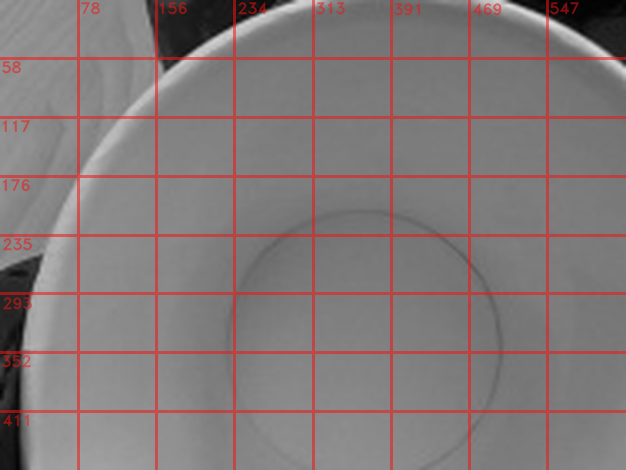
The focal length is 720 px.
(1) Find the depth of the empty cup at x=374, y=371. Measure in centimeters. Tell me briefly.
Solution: Approximately 10.1cm.
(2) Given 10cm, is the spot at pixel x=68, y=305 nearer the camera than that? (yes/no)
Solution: yes
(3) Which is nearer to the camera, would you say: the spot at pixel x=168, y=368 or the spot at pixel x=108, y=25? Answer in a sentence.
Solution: That's the spot at pixel x=168, y=368.
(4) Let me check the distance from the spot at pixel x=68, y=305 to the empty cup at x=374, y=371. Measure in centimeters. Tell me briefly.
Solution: Approximately 4.8cm.
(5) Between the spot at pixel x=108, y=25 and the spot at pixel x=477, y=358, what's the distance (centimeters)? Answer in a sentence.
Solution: It comes to 36.2cm.
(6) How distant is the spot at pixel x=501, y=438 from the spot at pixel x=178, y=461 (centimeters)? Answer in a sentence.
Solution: It comes to 4.1cm.
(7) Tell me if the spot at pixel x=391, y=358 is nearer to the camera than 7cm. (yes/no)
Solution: no
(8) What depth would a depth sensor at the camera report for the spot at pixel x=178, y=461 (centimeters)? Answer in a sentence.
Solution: The depth is 8.2cm.
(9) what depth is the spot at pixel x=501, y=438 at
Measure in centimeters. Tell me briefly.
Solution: Maybe 9.2cm.
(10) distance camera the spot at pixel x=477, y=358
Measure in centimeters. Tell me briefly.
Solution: Roughly 9.9cm from the viewpoint.
